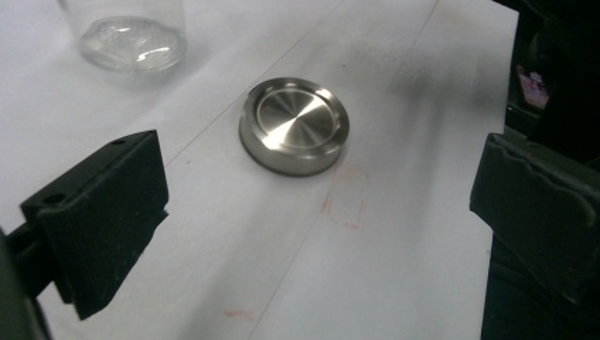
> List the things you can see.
Round metal lid, clear glass container, white surface, black gripper jaws
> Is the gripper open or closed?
The gripper is open.
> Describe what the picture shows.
A round, shiny metal lid rests on a white surface between two black gripper jaws, with part of a clear glass container at the top left.
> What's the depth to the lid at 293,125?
7.8 inches
